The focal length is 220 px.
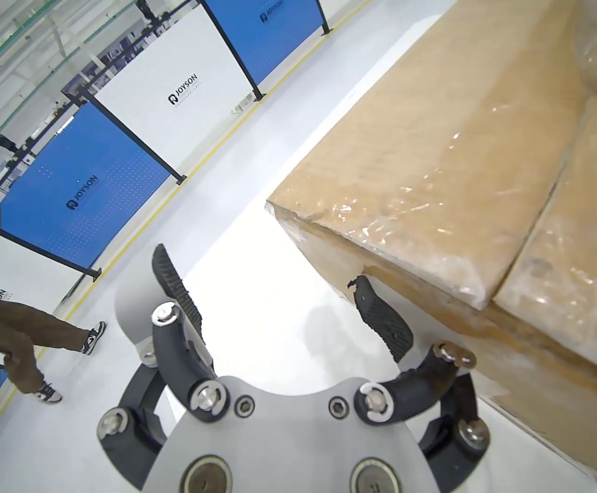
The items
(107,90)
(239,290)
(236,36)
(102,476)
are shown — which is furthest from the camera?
(236,36)

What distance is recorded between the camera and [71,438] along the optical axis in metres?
1.276

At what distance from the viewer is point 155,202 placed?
2.532m

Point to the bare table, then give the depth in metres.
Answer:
[262, 326], 0.307 metres

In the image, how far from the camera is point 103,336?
66.71 inches

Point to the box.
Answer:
[444,163]

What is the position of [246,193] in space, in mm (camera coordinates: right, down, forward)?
(-346, -470, 1774)

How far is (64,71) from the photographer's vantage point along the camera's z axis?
6.034 metres

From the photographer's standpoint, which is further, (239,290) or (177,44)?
(177,44)

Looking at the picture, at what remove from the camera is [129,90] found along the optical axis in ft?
6.382

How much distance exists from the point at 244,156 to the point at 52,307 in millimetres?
2598

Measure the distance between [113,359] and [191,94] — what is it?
8.308ft

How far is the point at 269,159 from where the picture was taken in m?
1.876

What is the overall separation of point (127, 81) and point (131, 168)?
2.532 feet

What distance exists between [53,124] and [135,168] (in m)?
0.715

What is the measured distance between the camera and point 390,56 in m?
0.509

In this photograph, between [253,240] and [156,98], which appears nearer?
[253,240]

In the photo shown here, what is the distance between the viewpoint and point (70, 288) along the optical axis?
228.4cm

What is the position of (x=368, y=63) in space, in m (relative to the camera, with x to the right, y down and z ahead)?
(0.731, -1.772, 2.000)
